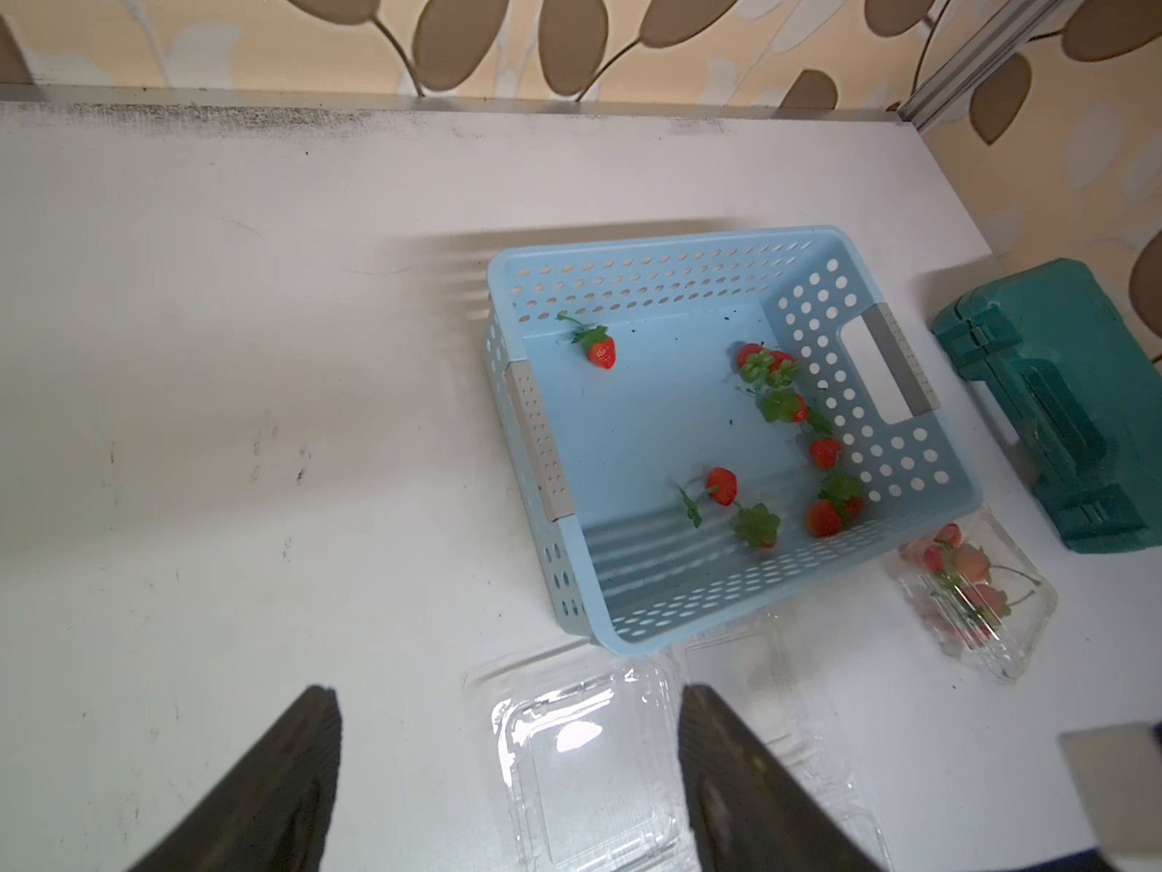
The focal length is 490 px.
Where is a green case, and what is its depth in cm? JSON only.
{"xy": [1082, 408], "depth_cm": 42.9}
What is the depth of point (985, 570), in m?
0.391
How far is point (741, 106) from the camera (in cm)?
55.6
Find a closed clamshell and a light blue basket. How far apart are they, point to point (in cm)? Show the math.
Closed clamshell: pixel (993, 643), depth ≈ 38.1 cm
Light blue basket: pixel (645, 253), depth ≈ 32.1 cm
Gap across the image ≈ 39.3 cm
Depth gap = 38.1 − 32.1 = 6.0 cm
Straight-line distance = √(gap across the image² + depth gap²) = √(39.3² + 6.0²) = 39.8 cm
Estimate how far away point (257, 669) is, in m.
0.253
